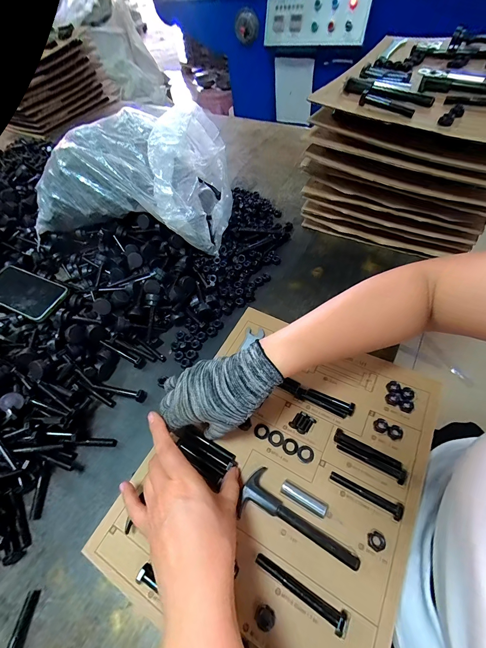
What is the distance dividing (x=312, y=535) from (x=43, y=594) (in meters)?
0.289

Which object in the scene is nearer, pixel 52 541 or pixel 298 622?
pixel 298 622

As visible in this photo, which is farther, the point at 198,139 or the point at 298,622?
the point at 198,139

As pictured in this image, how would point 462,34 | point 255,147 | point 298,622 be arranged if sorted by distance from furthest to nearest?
point 255,147 → point 462,34 → point 298,622

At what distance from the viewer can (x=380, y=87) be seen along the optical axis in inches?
16.49

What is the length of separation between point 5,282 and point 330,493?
2.091 feet

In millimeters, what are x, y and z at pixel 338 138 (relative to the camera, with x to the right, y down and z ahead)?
(145, -281, 433)

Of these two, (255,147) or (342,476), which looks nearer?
(342,476)

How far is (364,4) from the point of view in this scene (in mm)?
1006

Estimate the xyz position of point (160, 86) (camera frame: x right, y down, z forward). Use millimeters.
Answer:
(-654, -1872, 2249)

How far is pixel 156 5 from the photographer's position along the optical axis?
4.759ft

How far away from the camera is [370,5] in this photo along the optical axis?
1000 millimetres

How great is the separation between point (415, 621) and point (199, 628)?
0.239 metres

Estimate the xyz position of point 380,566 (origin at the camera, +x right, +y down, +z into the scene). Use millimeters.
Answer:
(135, 239, 281)

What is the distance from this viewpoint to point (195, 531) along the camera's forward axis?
0.241 meters

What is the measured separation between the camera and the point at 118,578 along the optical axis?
29.8cm

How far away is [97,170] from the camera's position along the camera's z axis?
1.587 ft

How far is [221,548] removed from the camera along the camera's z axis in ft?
0.780

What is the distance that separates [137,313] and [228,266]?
0.593 ft

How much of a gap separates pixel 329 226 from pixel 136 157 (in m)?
0.378

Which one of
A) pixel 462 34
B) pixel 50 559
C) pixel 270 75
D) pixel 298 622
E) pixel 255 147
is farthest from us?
pixel 270 75

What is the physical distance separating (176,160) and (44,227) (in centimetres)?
30.9

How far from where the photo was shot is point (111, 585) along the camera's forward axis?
297 mm
